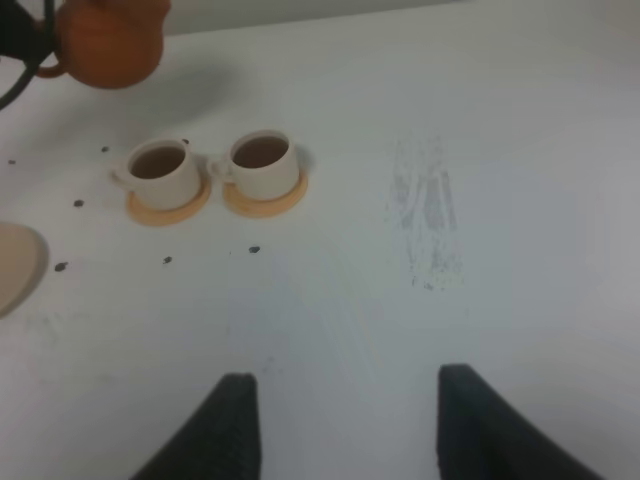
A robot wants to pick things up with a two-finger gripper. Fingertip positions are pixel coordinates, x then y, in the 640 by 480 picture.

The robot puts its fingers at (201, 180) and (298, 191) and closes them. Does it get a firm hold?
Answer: No

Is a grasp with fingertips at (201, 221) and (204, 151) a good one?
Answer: No

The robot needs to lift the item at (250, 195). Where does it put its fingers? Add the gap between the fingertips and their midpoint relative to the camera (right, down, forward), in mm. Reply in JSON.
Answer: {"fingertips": [[228, 205], [298, 145]], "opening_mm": 88, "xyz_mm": [-45, -59, 512]}

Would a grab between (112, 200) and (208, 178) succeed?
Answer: Yes

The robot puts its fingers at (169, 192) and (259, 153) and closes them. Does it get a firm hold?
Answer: No

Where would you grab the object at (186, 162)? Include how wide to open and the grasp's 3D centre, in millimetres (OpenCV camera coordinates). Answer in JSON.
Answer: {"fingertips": [[119, 206], [207, 165]], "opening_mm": 82, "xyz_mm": [-132, -50, 519]}

